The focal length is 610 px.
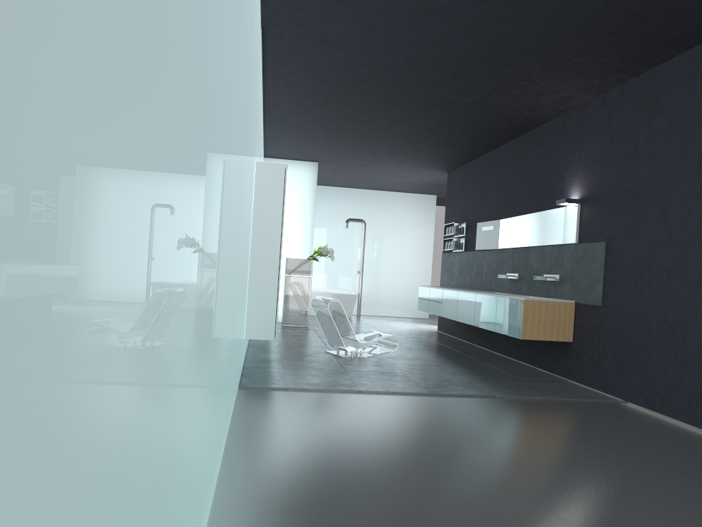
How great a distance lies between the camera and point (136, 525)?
111cm

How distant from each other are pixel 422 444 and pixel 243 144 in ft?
8.56

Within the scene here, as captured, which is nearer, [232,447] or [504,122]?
[232,447]

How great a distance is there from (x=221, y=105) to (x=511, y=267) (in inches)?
343

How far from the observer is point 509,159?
35.5 ft

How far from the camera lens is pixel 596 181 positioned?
25.9 ft

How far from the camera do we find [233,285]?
4.06 metres

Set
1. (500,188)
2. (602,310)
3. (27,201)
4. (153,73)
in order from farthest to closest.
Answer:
(500,188), (602,310), (153,73), (27,201)

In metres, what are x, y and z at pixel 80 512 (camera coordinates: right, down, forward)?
(-0.33, 0.29, 0.74)

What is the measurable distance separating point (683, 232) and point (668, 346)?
46.4 inches

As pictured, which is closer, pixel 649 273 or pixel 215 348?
pixel 215 348

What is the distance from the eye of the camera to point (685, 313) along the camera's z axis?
6.07 metres

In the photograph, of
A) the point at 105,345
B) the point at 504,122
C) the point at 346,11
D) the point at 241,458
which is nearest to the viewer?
the point at 105,345

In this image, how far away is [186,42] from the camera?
134 cm

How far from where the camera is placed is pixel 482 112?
9120 millimetres

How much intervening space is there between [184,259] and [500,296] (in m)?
7.82

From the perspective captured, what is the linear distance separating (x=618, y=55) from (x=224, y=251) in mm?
5463

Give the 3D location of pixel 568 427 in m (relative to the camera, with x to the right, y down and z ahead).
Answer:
(2.00, 1.39, 5.58)

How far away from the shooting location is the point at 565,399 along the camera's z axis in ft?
22.8

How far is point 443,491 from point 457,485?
0.17 m

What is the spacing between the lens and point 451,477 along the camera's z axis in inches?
156

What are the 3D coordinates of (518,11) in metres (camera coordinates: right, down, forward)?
(1.55, -2.46, 5.63)

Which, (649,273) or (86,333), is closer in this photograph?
(86,333)
